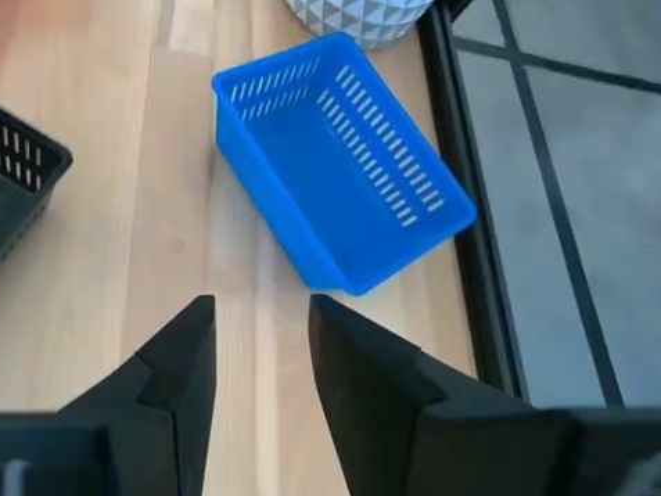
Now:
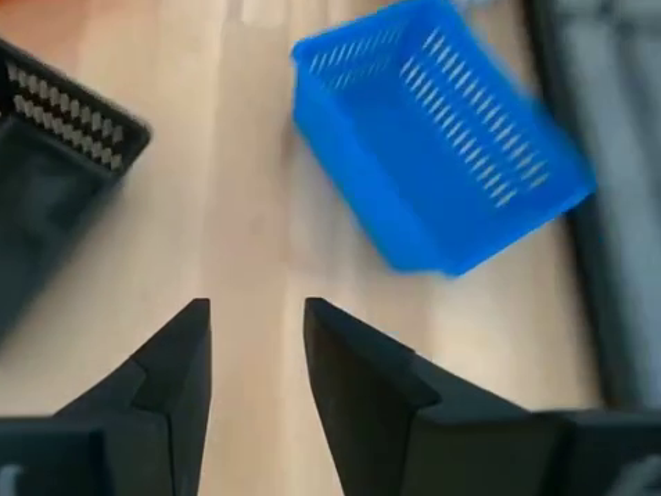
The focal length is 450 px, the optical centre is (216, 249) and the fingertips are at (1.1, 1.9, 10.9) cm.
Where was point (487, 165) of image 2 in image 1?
[392, 191]
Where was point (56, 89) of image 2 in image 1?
out of view
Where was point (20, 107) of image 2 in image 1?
out of view
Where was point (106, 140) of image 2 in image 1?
[24, 161]
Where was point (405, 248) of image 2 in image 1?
[317, 268]
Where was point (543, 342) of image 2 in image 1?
[437, 350]
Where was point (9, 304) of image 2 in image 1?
out of view
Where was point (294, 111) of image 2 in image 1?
[216, 138]
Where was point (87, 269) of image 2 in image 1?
[8, 289]
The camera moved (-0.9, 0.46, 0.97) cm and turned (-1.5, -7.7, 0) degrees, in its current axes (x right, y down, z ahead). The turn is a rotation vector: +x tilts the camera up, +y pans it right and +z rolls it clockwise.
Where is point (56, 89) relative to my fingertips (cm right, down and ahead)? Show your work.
Match in image 1: out of view, so can't triangulate
Estimated depth ≈ 23.7 cm
Right of the camera = (x - centre x) · depth / focal length = (56 - 216) · 23.7 / 450 = -8.4 cm
Down from the camera = (y - centre y) · depth / focal length = (89 - 249) · 23.7 / 450 = -8.4 cm
From the fingertips = (right, down, depth) - fingertips = (-8.4, -8.4, 23.7) - (1.1, 1.9, 10.9) = (-9.5, -10.3, 12.8) cm
Is that point where the fingertips would close? no
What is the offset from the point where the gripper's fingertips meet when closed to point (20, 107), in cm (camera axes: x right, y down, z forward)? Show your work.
Match in image 1: out of view, so can't triangulate
Estimated depth ≈ 26.2 cm
Right of the camera ≈ -11.5 cm
Down from the camera ≈ -8.4 cm
From the fingertips = (right, down, depth) - fingertips = (-11.5, -8.4, 26.2) - (1.1, 1.9, 10.9) = (-12.6, -10.3, 15.3) cm
Is that point where the fingertips would close? no
